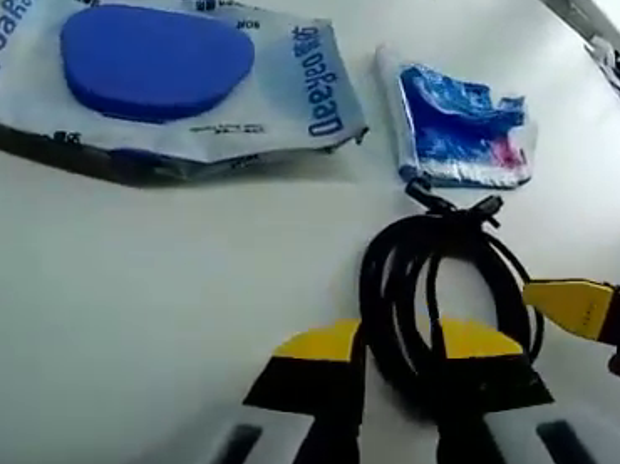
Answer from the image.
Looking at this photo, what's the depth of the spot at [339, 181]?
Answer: Roughly 174mm from the viewpoint.
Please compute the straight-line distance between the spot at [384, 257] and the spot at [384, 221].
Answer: Approximately 24mm.
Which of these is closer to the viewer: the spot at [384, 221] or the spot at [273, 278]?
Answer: The nearer one is the spot at [273, 278].
